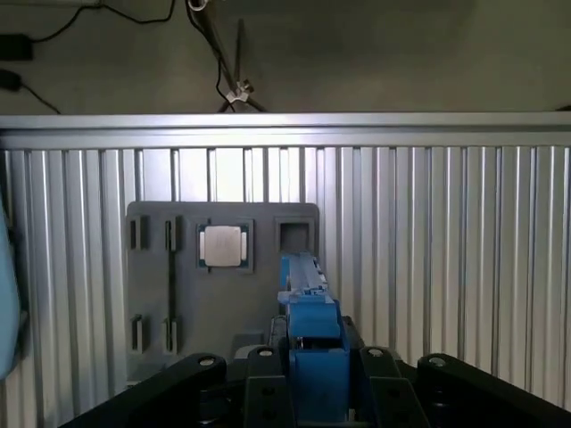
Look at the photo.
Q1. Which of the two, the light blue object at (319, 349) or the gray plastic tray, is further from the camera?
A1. the gray plastic tray

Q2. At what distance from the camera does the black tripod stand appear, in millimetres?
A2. 822 millimetres

